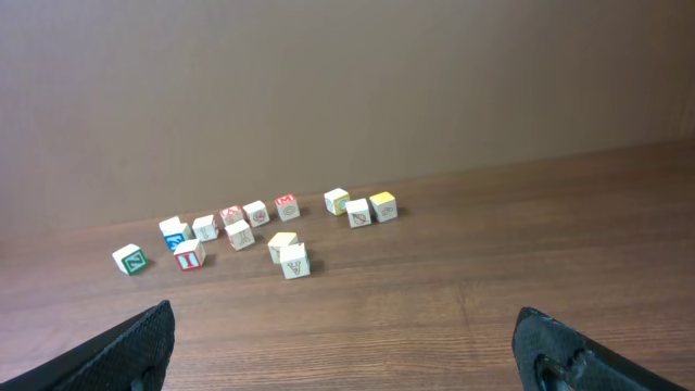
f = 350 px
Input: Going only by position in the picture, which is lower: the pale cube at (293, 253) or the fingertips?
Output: the fingertips
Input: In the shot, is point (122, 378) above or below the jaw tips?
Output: below
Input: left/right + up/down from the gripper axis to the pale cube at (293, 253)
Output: 0.063 meters left, then 0.171 meters down
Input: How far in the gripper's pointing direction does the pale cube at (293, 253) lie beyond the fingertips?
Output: 0.287 meters
